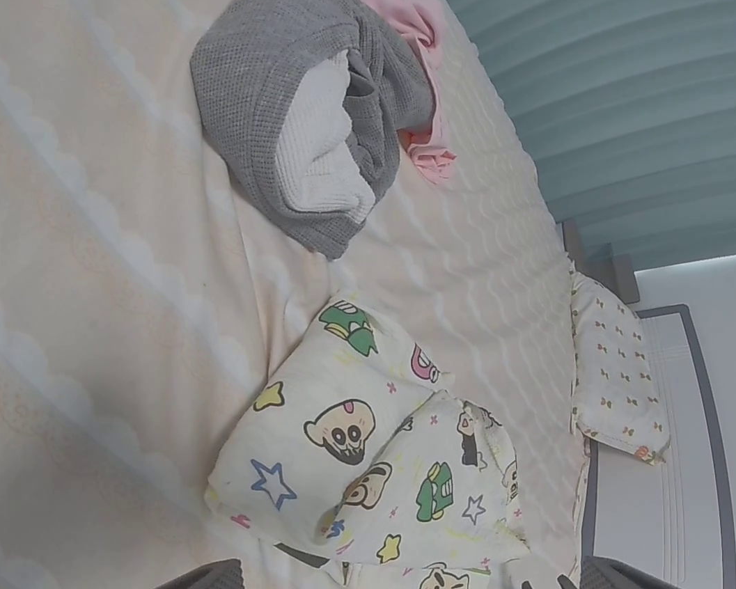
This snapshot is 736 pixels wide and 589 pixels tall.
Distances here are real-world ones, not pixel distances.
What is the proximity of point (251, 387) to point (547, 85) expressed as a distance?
1522mm

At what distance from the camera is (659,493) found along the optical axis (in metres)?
0.760

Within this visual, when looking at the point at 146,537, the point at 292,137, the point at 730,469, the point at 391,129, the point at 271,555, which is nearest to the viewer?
the point at 146,537

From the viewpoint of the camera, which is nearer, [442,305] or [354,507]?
[354,507]

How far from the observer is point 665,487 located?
2.506ft

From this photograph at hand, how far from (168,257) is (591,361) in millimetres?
1114

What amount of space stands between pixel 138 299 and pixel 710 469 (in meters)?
1.360

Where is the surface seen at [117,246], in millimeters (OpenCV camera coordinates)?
(-131, -31, 176)

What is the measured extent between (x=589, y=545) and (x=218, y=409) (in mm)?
1165

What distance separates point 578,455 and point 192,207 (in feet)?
3.458

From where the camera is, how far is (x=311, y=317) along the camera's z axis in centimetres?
25.3

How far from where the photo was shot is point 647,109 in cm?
110.5

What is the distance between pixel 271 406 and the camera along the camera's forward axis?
180 mm

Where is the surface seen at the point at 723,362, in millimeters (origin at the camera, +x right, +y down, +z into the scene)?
(1294, 164, 936)

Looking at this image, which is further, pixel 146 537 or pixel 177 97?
pixel 177 97

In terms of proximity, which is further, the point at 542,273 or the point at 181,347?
the point at 542,273

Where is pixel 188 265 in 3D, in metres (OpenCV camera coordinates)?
(-0.102, -0.020, 0.201)

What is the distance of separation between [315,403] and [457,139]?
1.871 ft

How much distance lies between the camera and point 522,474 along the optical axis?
0.491 metres

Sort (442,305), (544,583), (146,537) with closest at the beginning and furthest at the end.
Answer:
(146,537), (442,305), (544,583)

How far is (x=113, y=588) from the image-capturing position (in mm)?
113

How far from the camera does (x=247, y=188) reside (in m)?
0.237

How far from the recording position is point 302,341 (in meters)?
0.230
